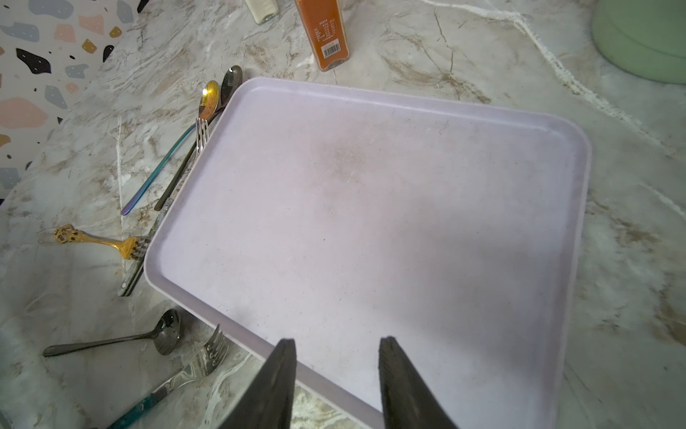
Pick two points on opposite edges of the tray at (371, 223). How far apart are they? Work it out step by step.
Real span ~ 39.0 cm
Edge pixels: (158, 230), (572, 286)
Span in the image = sqrt((572 - 158)**2 + (286 - 230)**2) = 418 px
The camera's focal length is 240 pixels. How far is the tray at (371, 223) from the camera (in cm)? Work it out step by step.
Depth = focal length * real span / span in the image = 240 * 39.0 / 418 = 22.4 cm
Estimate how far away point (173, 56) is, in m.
0.417
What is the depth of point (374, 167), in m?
0.245
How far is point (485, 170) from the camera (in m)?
0.216
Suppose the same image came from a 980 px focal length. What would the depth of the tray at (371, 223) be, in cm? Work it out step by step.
Depth = focal length * real span / span in the image = 980 * 39.0 / 418 = 91.4 cm
